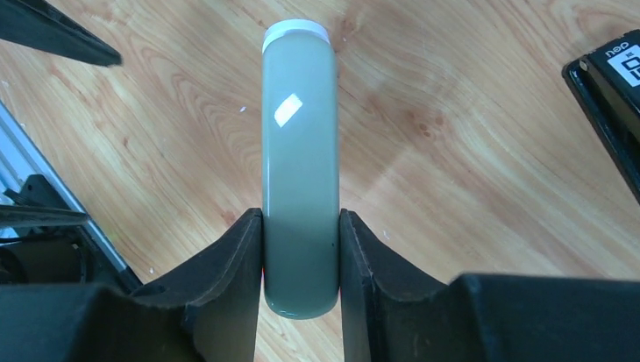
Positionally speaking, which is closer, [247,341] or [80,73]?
[247,341]

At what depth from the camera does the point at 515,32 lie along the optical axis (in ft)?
0.765

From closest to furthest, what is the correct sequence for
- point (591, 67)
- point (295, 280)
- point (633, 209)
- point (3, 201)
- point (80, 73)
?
point (295, 280) → point (591, 67) → point (633, 209) → point (80, 73) → point (3, 201)

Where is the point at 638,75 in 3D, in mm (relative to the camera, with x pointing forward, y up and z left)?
(184, 50, -150)

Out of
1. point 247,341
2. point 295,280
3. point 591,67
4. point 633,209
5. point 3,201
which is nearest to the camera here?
point 247,341

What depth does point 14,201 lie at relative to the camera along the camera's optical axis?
37.0 cm

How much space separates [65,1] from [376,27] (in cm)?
31.6

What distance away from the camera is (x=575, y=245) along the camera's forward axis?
0.759 feet

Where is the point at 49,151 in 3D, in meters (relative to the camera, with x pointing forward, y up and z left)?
(0.376, 0.031, 0.283)

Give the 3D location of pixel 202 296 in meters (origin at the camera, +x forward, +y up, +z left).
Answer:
(0.067, -0.021, 0.021)

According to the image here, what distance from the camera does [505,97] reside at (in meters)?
0.238

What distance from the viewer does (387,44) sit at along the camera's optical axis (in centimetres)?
25.8

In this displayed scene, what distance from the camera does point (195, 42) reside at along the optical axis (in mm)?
308

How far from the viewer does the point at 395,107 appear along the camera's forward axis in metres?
0.260

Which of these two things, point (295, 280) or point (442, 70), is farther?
point (442, 70)

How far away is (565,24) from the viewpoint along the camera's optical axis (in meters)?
0.225

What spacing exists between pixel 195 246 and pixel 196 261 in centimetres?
24.7

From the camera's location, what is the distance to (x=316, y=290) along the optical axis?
0.128m

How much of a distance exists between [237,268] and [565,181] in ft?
0.718

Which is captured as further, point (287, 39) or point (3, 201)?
point (3, 201)

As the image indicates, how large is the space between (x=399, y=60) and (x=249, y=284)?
0.199m

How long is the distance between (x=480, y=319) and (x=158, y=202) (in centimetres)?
33.8

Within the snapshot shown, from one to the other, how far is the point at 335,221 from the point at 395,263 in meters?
0.040
